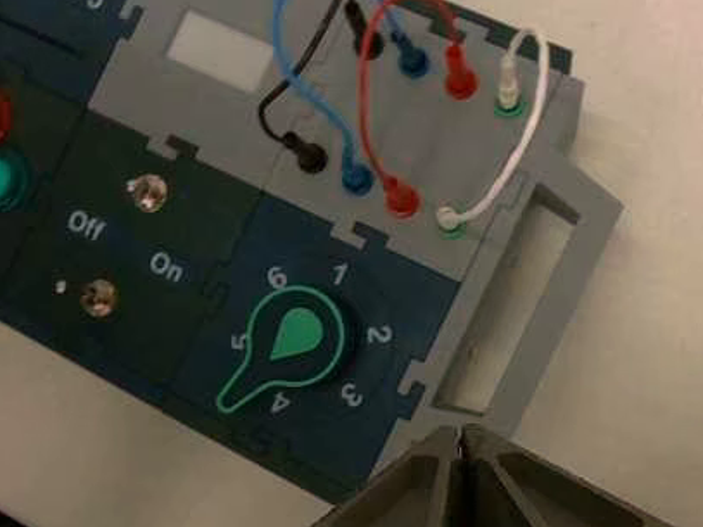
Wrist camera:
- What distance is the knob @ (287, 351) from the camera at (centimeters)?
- 29.8 cm.
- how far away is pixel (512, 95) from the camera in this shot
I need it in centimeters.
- 30.4 cm.
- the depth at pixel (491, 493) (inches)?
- 4.2 in.
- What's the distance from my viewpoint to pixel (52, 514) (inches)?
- 17.0 in.
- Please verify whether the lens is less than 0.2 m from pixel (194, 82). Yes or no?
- No.
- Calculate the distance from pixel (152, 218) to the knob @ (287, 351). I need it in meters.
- 0.097 m.
